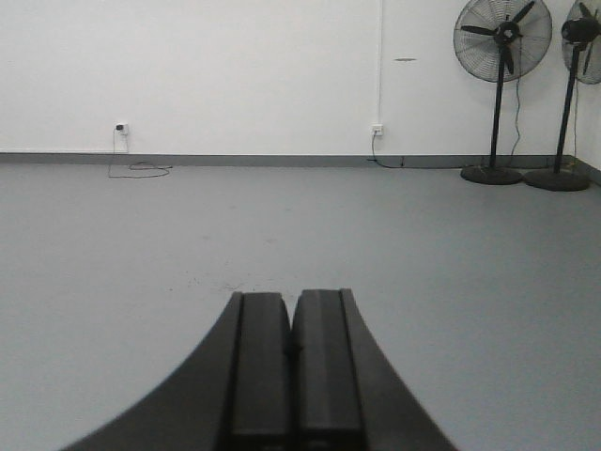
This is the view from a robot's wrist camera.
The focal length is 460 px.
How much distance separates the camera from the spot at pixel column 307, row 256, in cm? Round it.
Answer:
216 cm
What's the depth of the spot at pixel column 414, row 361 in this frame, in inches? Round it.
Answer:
58 in
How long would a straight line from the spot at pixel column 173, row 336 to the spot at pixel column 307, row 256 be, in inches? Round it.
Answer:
30 in
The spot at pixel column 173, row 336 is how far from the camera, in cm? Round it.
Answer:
161 cm
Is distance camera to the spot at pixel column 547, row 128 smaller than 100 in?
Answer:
No
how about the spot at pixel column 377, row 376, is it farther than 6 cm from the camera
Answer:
Yes
